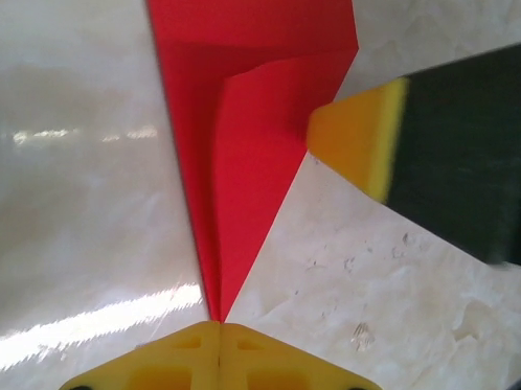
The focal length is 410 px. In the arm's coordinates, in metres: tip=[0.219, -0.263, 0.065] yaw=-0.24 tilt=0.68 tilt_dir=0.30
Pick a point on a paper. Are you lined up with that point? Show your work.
Paper: pixel (245, 65)
Where the gripper would land, going straight down: (128, 280)
Gap right in the picture: about 0.046 m
Gap up in the picture: about 0.074 m
Picture right, in the arm's axes = (cos(yaw), sin(yaw)) = (cos(-0.24), sin(-0.24)) = (0.971, -0.238)
Picture up, in the arm's axes = (-sin(yaw), cos(yaw)) = (0.238, 0.971)
Move = gap right * picture right + gap up * picture up = 0.046 * (0.971, -0.238) + 0.074 * (0.238, 0.971) = (0.062, 0.061) m
Target = tip + move = (0.219, -0.263) + (0.062, 0.061) = (0.281, -0.202) m
Distance to move = sqrt(0.062^2 + 0.061^2) = 0.087 m
Lined up (within 0.02 m)? 0.087 >= 0.02, so no
